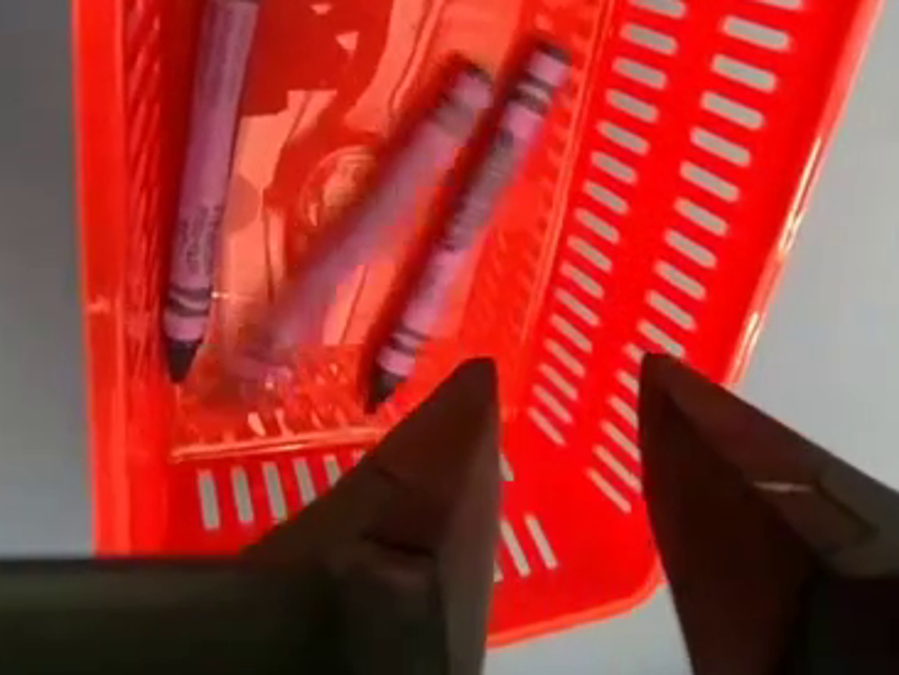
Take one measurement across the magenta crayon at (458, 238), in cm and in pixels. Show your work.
Real size ≈ 9.1 cm
Endpoints: (371, 409), (557, 46)
Size in pixels = √((557 − 371)² + (409 − 46)²) = 408 px
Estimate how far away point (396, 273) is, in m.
0.177
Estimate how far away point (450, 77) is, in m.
0.161
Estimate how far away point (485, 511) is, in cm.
8.2
